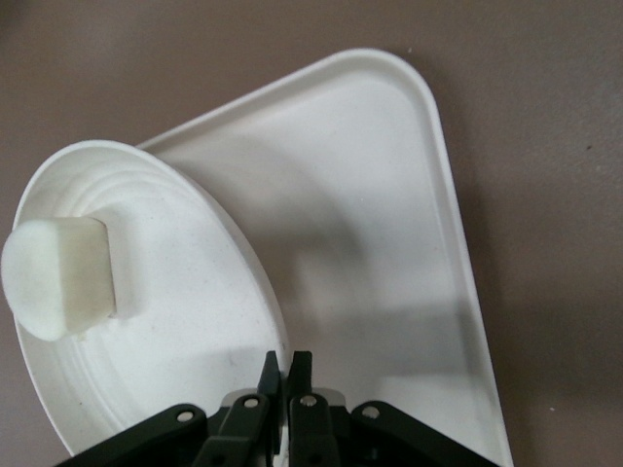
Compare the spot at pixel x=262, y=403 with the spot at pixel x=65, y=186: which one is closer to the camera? The spot at pixel x=262, y=403 is in front.
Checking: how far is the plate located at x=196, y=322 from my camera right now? Its depth is about 200 mm.
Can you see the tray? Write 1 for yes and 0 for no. 1
